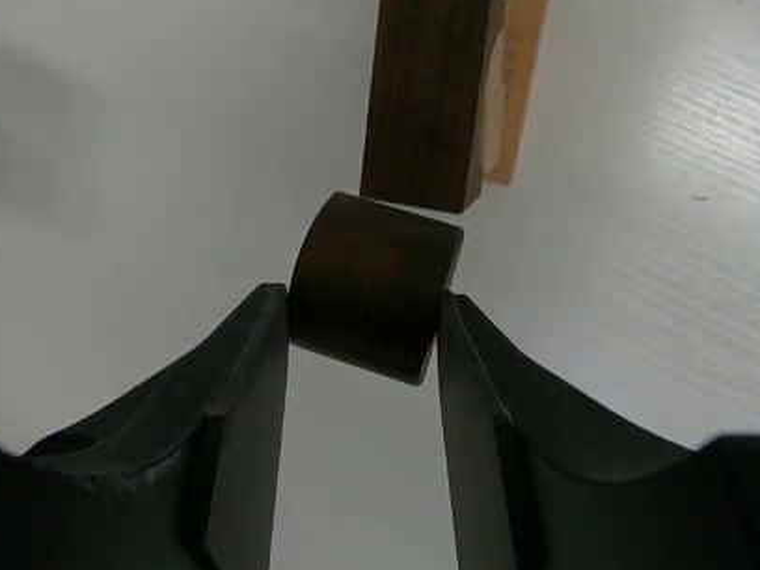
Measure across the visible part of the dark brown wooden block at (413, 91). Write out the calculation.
Actual size ~ 3.0 cm
Edges: (372, 87), (481, 100)
Size in pixels = sqrt((481 - 372)**2 + (100 - 87)**2) = 110 px
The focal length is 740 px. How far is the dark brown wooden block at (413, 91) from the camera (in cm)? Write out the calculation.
Distance from the camera = focal length * actual size / size in pixels = 740 * 3.0 / 110 = 20.2 cm
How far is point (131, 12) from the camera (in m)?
0.337
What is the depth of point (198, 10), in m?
0.327
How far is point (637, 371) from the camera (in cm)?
29.2
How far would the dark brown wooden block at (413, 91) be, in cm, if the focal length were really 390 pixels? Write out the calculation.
Distance from the camera = focal length * actual size / size in pixels = 390 * 3.0 / 110 = 10.6 cm
